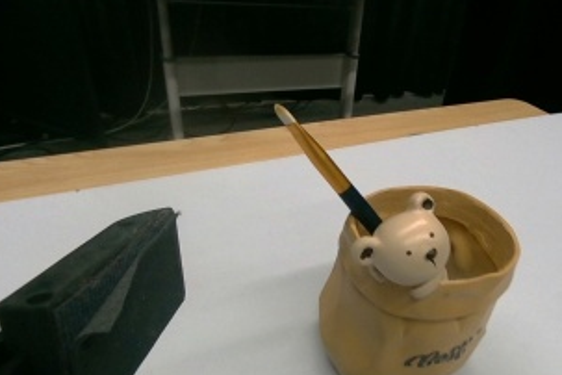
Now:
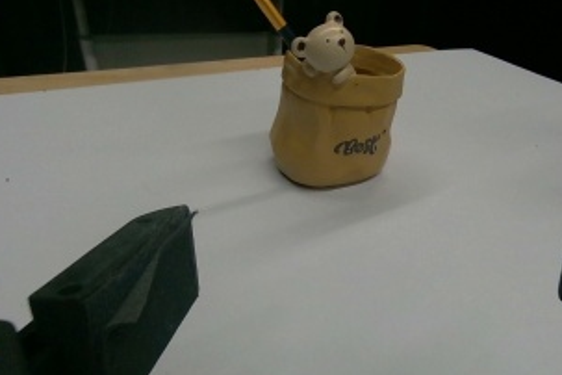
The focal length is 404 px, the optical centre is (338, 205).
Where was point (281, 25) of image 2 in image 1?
[343, 188]
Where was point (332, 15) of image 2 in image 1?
[419, 197]
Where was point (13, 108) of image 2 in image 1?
[42, 221]
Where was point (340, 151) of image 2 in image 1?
[413, 364]
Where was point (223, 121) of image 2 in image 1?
[270, 247]
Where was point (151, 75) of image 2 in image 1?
[204, 153]
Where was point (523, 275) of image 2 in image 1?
out of view
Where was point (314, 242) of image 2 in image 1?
out of view
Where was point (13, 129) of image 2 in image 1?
[32, 257]
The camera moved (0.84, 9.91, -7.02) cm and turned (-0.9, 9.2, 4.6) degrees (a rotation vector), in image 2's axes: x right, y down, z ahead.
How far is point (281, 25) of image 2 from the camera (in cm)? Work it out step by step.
Same point in image 1: (343, 188)
Lens distortion: small
Corrected for the turn = (343, 188) rotated by (0.9, -9.2, -4.6) degrees = (276, 184)
Shift in y = 184 − 25 = 159 px
Pixels from centre = 184 − 205 = -21 px
Depth = (focal length × move down − pixels from centre × move ahead) ÷ shift = (404 × 9.91 − (-21) × (-7.02)) ÷ 159 = (4003.64 − 147.42) ÷ 159 = 3856.22 ÷ 159 = 24.3 cm
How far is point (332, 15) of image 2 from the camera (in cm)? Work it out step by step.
Same point in image 1: (419, 197)
Lens distortion: small
Corrected for the turn = (419, 197) rotated by (0.9, -9.2, -4.6) degrees = (352, 187)
Shift in y = 187 − 15 = 172 px
Pixels from centre = 187 − 205 = -18 px
Depth = (focal length × move down − pixels from centre × move ahead) ÷ shift = (404 × 9.91 − (-18) × (-7.02)) ÷ 172 = (4003.64 − 126.36) ÷ 172 = 3877.28 ÷ 172 = 22.5 cm
